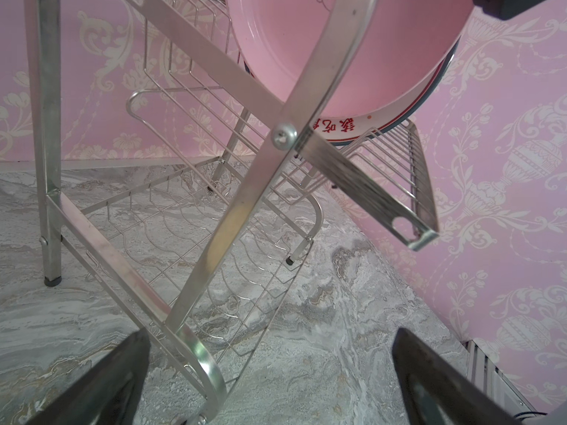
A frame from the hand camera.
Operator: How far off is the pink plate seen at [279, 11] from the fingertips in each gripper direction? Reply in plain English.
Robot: Expressed in the hand's own frame, the displacement to the pink plate seen at [279, 11] is 8 millimetres to the right, 130 millimetres up and 224 millimetres forward.
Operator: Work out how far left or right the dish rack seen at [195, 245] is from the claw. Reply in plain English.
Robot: Compared with the fingertips, the dish rack sits off to the side by 133 millimetres to the left.
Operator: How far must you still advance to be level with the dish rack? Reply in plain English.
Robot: The forward offset of the dish rack from the gripper's fingertips along the tool axis is 299 millimetres.
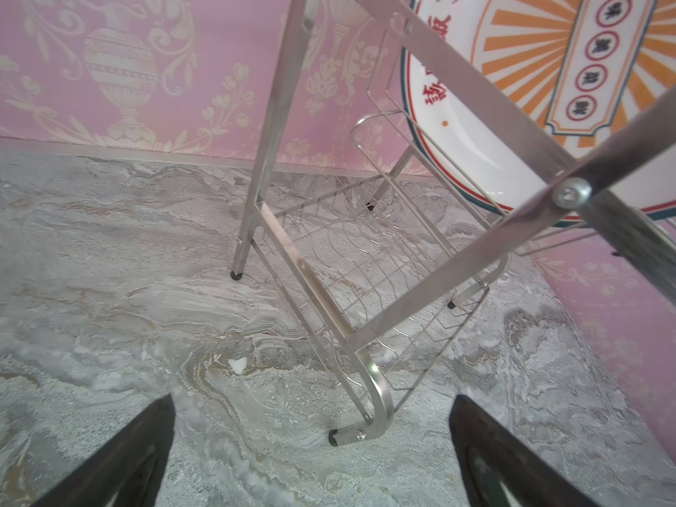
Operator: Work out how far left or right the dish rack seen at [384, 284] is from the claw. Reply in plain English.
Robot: Compared with the fingertips, the dish rack sits off to the side by 124 millimetres to the right.
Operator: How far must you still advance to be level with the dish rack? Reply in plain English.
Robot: The forward offset of the dish rack from the gripper's fingertips along the tool axis is 349 millimetres.
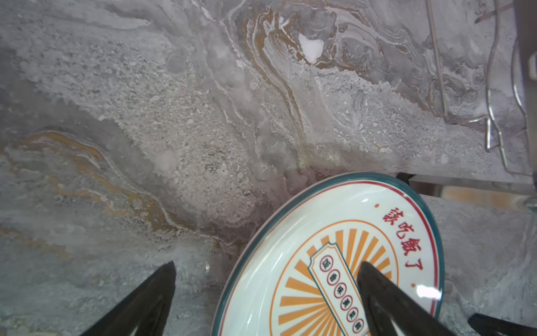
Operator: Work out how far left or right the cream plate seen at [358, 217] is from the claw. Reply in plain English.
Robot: Compared with the fingertips, the cream plate sits off to the side by 71 millimetres to the right.
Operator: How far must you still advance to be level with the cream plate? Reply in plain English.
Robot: The forward offset of the cream plate from the gripper's fingertips along the tool axis is 50 millimetres.
